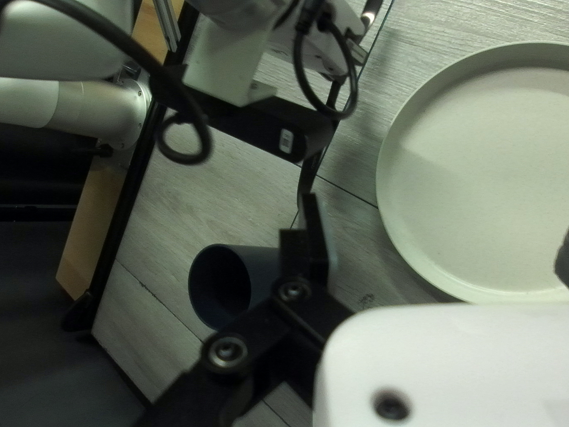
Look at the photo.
For this image, determine the depth of pixel column 8, row 138. No need to be exact.
approx. 985 millimetres
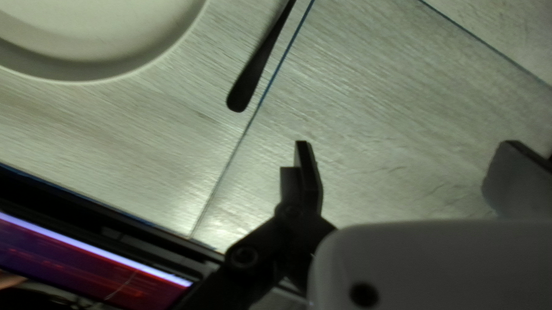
For this image, determine the depth of pixel column 14, row 150. No need to be exact.
approx. 286 millimetres
